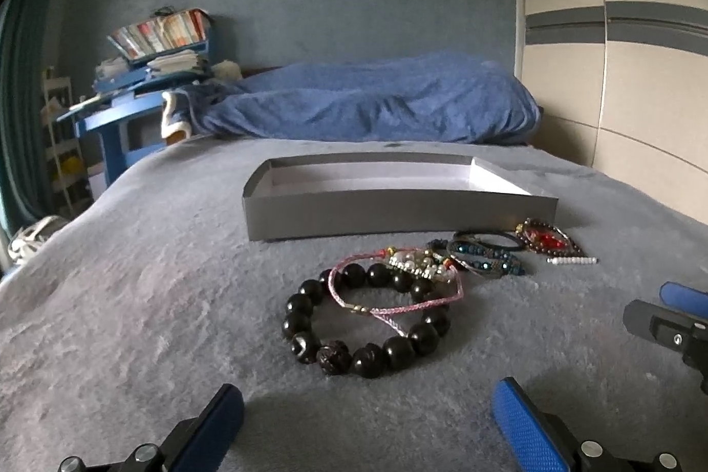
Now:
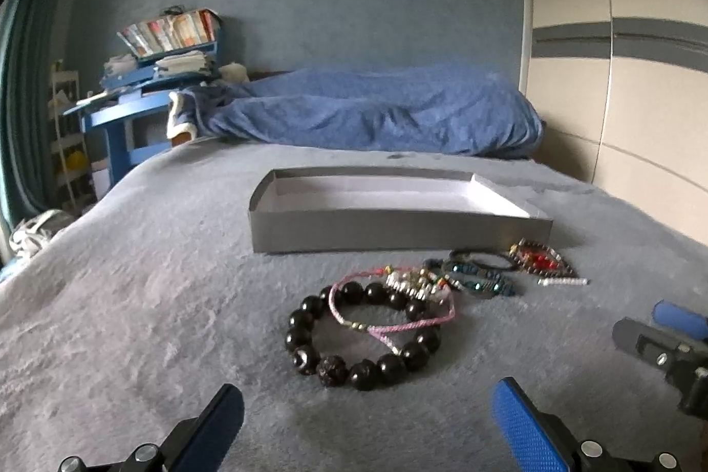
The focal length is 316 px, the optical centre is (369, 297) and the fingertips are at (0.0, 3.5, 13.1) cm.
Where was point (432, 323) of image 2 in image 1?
[440, 303]
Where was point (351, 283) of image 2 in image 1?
[352, 265]
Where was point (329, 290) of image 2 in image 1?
[329, 272]
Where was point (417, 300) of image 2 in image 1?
[423, 279]
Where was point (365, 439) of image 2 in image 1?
[371, 435]
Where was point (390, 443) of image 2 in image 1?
[399, 438]
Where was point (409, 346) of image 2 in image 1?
[416, 328]
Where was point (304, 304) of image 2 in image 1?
[303, 288]
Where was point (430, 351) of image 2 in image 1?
[440, 333]
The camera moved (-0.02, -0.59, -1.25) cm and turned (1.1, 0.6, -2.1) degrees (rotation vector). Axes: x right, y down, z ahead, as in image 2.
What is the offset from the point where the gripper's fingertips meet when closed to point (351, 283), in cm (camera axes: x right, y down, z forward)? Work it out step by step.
Same point in image 1: (352, 265)
Lens distortion: too large to triangulate
Depth by eye ≈ 19.8 cm
Right of the camera = (x − centre x) × depth / focal length = (351 − 369) × 19.8 / 316 = -1.1 cm
Down from the camera = (y − centre y) × depth / focal length = (283 − 297) × 19.8 / 316 = -0.9 cm
From the fingertips = (right, down, depth) − fingertips = (-1.1, -0.9, 19.8) − (0.0, 3.5, 13.1) = (-1.1, -4.4, 6.7) cm
Would the fingertips close on that exact spot? no
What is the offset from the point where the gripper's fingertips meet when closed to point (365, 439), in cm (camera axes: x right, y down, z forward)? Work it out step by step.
Same point in image 1: (371, 435)
Lens distortion: small
With the camera's turn undone = (371, 435) rotated by (-1.1, -0.6, 2.1) degrees = (362, 442)
Disparity in x = 362 − 365 = -3 px, too small to triangulate
Depth by eye ≈ 11.6 cm
Right of the camera ≈ -0.2 cm
Down from the camera ≈ 5.6 cm
From the fingertips = (right, down, depth) − fingertips = (-0.2, 5.6, 11.6) − (0.0, 3.5, 13.1) = (-0.2, 2.1, -1.5) cm
Would the fingertips close on that exact spot? maybe
